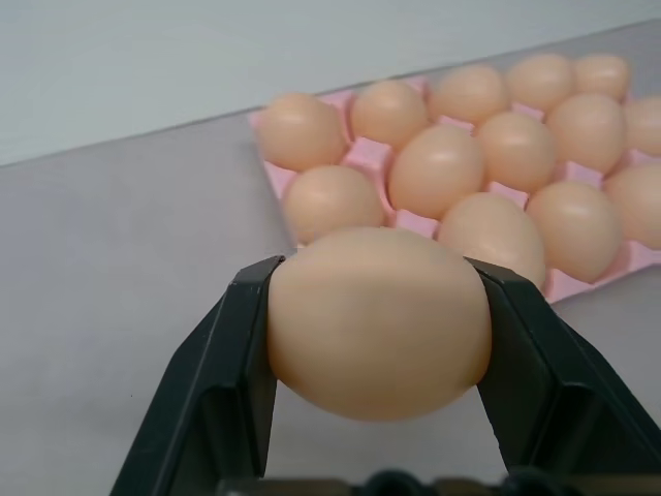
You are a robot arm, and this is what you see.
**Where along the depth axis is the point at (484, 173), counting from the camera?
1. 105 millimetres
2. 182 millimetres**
2.

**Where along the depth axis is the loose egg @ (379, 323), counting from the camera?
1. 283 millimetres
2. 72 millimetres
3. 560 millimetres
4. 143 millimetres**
2.

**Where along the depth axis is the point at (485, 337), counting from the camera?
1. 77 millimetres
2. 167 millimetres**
1.

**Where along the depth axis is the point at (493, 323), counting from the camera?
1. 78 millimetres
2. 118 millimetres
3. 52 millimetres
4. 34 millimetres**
1.

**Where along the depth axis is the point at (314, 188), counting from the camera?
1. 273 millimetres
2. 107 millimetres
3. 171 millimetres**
3.

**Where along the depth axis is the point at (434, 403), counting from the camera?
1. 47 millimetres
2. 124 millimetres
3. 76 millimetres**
3.

